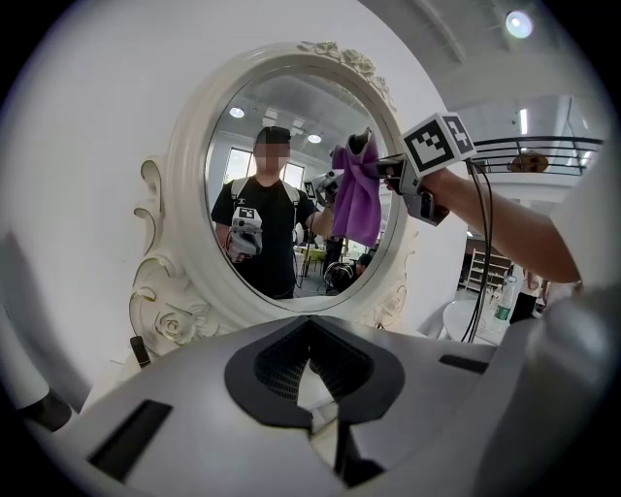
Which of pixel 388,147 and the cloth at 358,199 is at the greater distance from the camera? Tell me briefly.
Pixel 388,147, by depth.
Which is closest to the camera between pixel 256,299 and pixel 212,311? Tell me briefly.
Should be pixel 212,311.
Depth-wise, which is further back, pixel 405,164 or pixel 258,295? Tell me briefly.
The farther one is pixel 258,295.
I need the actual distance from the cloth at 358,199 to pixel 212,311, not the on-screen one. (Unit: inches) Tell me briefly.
Around 13.2 inches, point to point.
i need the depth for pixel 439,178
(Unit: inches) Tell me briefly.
I'd say 6.6 inches.
